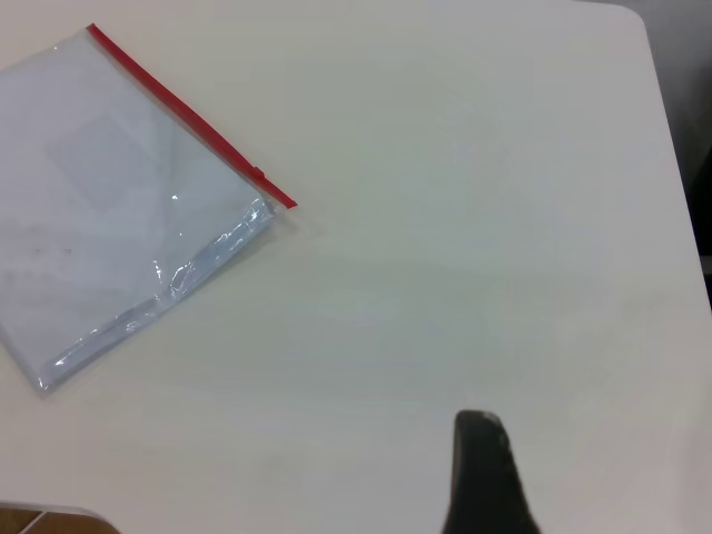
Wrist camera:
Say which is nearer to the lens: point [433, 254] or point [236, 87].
Point [433, 254].
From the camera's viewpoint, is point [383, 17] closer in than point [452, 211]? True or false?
False.
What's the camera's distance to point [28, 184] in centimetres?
57.4 centimeters.
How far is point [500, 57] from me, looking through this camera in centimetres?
67.4 centimeters.
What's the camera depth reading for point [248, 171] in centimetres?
58.8 centimeters.
